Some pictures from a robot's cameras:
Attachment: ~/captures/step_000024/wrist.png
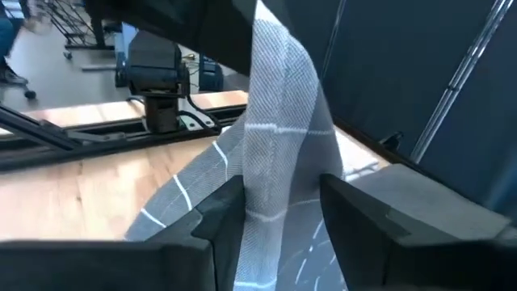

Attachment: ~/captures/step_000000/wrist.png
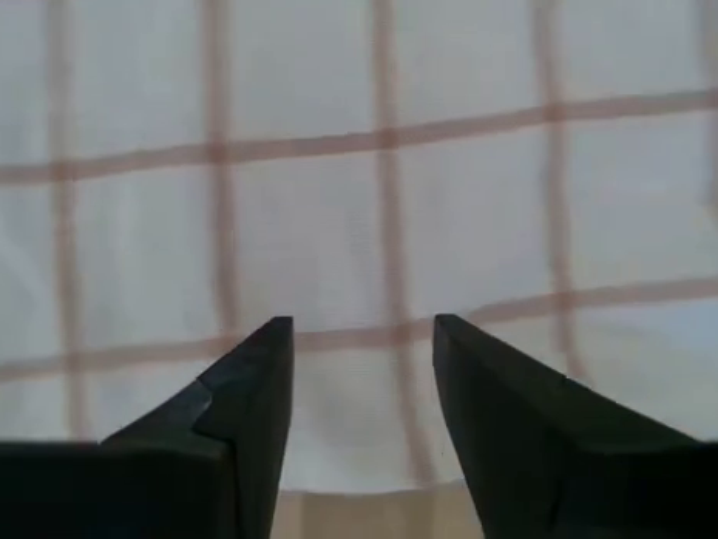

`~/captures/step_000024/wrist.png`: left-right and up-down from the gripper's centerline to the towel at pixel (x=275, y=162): left 0.2 inches, up 0.7 inches
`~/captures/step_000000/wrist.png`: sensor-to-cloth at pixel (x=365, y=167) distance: 6.8 inches
